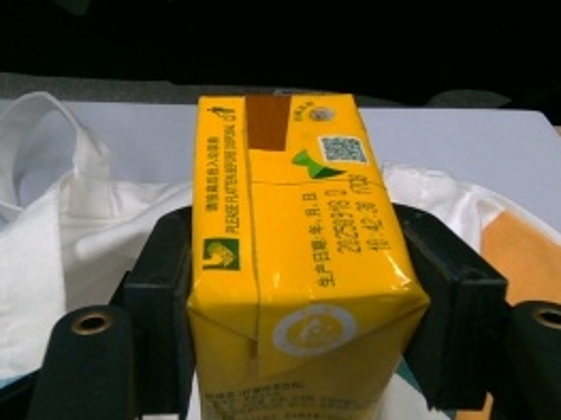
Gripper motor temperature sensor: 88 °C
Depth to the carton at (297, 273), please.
About 6.7 cm.

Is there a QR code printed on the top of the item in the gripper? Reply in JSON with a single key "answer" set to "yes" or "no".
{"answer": "yes"}

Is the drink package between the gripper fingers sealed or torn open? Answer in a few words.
It looks sealed

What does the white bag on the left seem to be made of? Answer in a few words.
White fabric

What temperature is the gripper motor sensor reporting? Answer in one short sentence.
The gripper motor sensor reports 88 °C.

